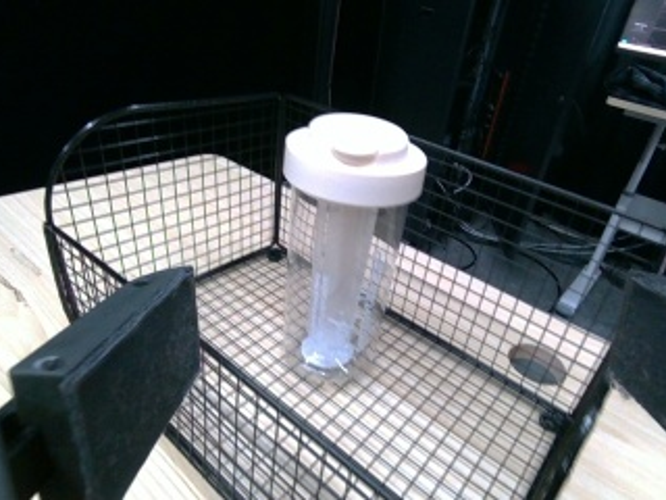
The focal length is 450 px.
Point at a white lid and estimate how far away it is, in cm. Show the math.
Location: (354, 163)
Edges: (286, 151), (423, 168)
Span in the image = √((423 - 286)² + (168 - 151)²) = 138 px
Physical span ≈ 7.6 cm
Distance from the camera = focal length × physical span / span in the image = 450 × 7.6 / 138 = 24.8 cm
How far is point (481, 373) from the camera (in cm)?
36.6
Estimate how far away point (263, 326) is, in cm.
37.9
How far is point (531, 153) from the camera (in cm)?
159.3
